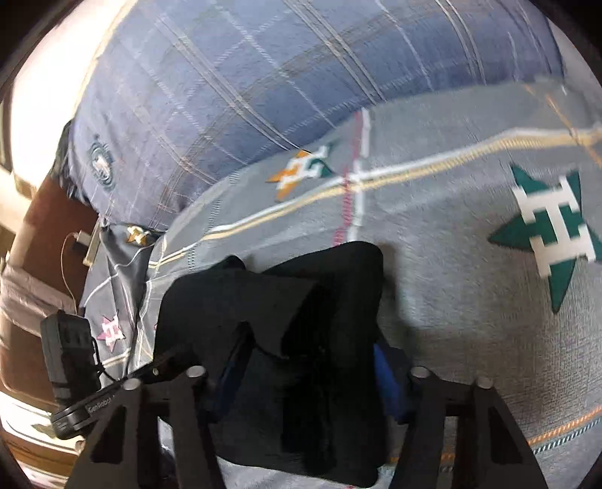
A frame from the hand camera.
Estimate how far from the lens the point at 215,169 is. 0.359 metres
Now determine: the point at 212,166 or the blue checked pillow @ 263,87, which is farther from the camera? The point at 212,166
how far between the blue checked pillow @ 263,87 and the point at 441,102 0.222 metres
